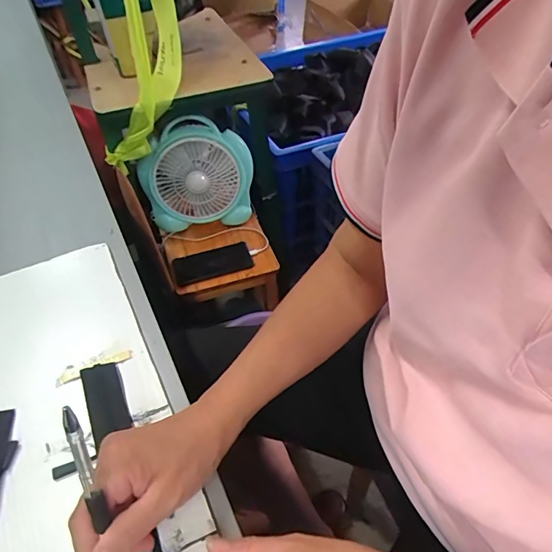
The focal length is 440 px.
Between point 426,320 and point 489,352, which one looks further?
point 426,320

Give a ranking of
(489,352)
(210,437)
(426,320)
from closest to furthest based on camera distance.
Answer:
(489,352) < (426,320) < (210,437)

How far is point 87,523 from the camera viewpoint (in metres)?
0.281

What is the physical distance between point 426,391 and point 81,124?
148.6 centimetres

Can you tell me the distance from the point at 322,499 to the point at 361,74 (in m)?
1.320

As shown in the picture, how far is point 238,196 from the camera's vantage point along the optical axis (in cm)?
98.2

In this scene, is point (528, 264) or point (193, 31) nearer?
point (528, 264)

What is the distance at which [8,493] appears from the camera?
1.126 feet

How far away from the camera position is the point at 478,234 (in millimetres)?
231

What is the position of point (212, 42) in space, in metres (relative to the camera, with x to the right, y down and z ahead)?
(-0.152, -0.560, 1.054)

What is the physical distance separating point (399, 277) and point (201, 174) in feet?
2.321

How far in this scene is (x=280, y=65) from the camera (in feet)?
4.910

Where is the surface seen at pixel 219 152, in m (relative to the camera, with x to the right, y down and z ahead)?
(-0.118, -0.259, 0.917)

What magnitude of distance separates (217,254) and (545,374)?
0.803 meters

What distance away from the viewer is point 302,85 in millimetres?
1484

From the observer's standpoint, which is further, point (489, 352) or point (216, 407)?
point (216, 407)

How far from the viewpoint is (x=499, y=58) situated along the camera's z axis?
188 mm

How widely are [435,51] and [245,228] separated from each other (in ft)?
2.649

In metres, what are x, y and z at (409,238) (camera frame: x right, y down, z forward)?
(0.084, -0.024, 0.276)

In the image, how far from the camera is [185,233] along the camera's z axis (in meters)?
0.997

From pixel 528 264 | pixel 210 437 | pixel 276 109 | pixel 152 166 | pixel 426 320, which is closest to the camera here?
pixel 528 264

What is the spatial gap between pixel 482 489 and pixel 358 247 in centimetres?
21.1

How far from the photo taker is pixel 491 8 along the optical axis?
184mm
